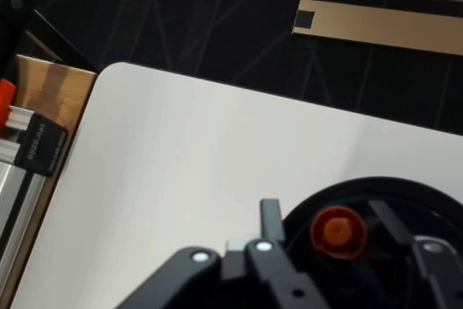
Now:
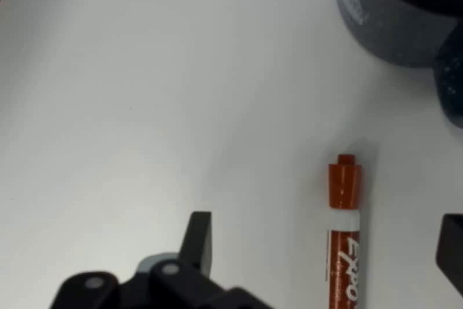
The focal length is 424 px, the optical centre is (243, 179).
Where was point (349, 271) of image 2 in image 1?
out of view
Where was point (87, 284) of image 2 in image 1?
on the gripper
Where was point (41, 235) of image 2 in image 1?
out of view
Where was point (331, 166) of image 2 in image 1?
out of view
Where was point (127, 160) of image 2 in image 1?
out of view
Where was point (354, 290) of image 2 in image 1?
out of view
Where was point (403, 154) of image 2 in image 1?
out of view
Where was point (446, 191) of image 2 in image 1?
out of view
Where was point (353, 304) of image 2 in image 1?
out of view
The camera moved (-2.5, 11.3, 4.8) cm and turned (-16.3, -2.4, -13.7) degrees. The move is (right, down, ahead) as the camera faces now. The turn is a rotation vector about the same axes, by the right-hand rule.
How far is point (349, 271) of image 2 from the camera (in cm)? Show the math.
Same point in image 1: out of view, so can't triangulate
Estimated depth ≈ 23.1 cm
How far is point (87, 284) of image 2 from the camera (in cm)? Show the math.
Same point in image 1: it moves with the camera, so can't triangulate
Estimated depth ≈ 10.5 cm
